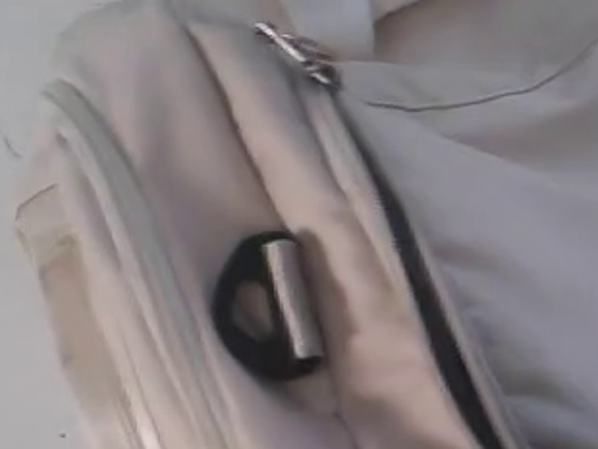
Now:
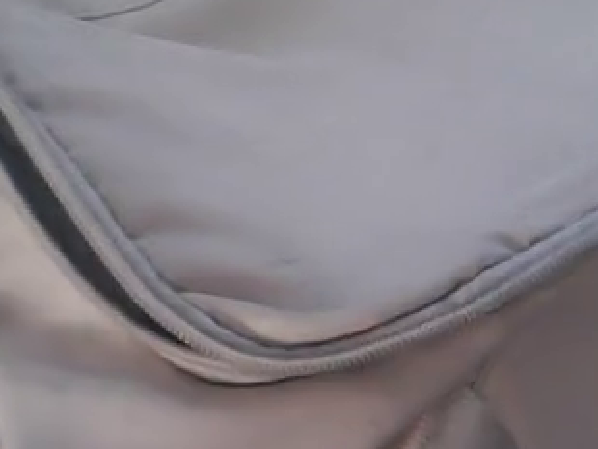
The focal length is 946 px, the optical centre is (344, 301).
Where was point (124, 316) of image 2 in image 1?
out of view
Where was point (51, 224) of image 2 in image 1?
[443, 367]
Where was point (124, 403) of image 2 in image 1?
out of view
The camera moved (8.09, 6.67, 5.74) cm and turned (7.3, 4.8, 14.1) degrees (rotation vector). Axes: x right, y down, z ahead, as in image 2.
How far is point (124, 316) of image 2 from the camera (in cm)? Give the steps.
Match in image 1: out of view, so can't triangulate
Estimated depth ≈ 20.7 cm
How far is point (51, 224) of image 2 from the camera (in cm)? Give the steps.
Match in image 1: (443, 367)
Lens distortion: small
With the camera's turn undone = (443, 367) rotated by (-7.3, -4.8, -14.1) degrees = (393, 471)
Parallax in x = 393 - 51 = 342 px
Pixels from centre = 393 - 344 = 49 px
Depth = (focal length × move right - pixels from centre × move ahead) / parallax = (946 × 8.09 - 49 × 5.74) / 342 = (7653.14 - 281.26) / 342 = 7371.88 / 342 = 21.6 cm
